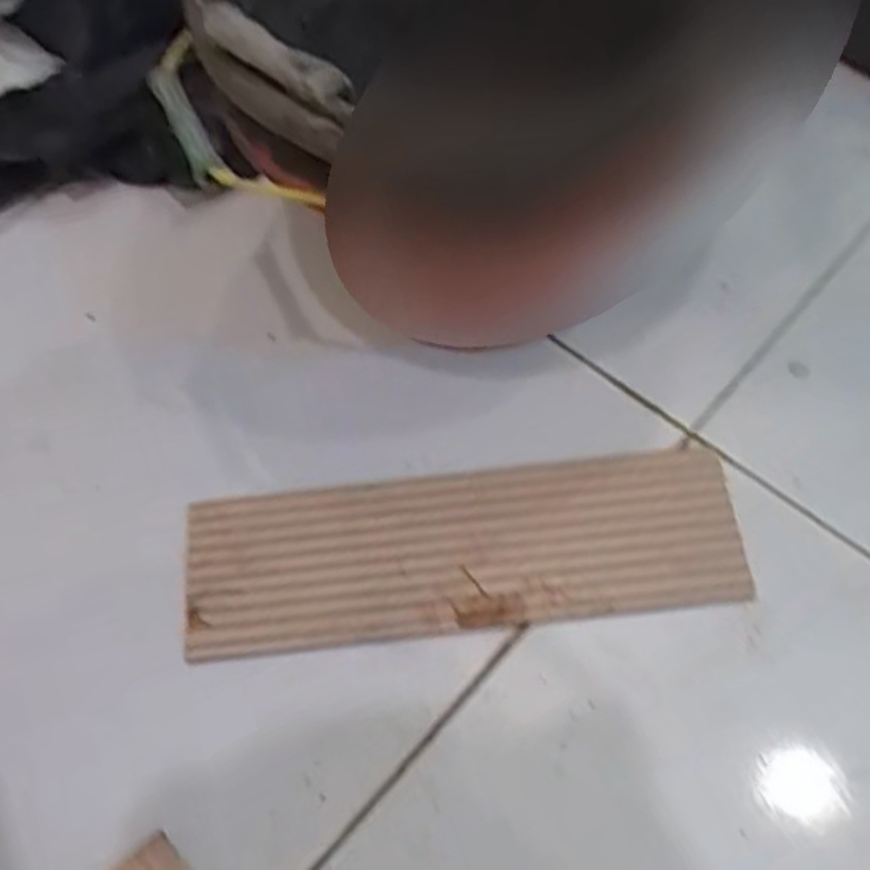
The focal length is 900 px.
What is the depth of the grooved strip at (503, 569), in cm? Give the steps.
Edges: (183, 587), (738, 526)
Actual size ≈ 34.0 cm
Size in pixels = sqrt((738 - 183)^2 + (587 - 526)^2) = 558 px
Depth = focal length * actual size / size in pixels = 900 * 34.0 / 558 = 54.8 cm
